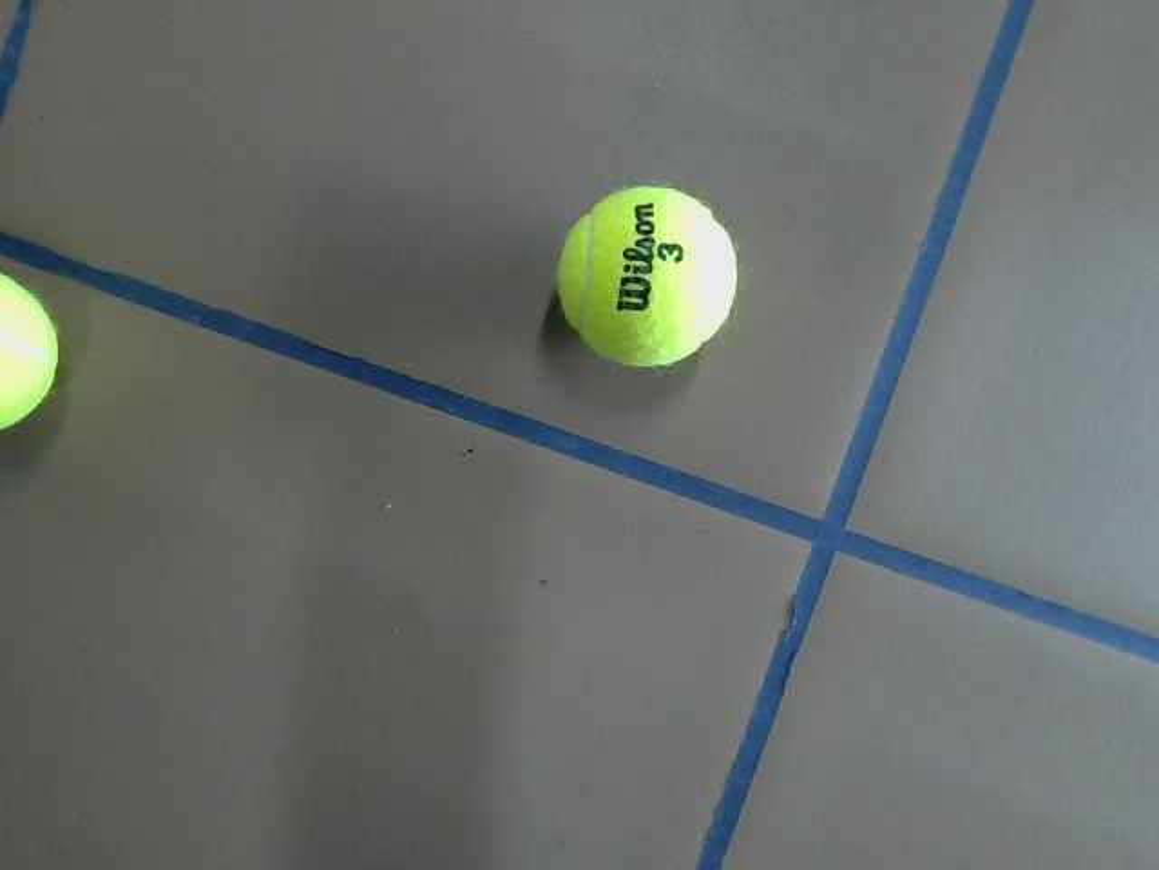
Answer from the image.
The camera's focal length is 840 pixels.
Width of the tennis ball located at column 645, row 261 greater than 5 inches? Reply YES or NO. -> NO.
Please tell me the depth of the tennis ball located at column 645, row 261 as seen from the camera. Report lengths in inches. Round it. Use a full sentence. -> From where the picture was taken, the tennis ball located at column 645, row 261 is about 12 inches away.
